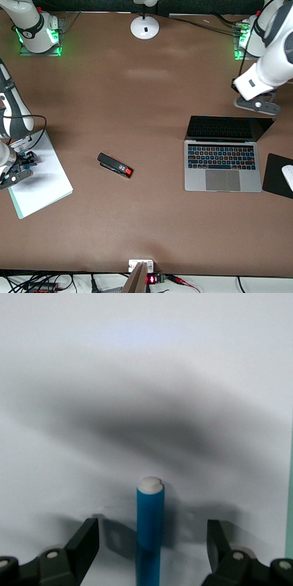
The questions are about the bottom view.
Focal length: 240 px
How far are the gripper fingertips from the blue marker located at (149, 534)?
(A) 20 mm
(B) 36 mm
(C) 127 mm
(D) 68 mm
A
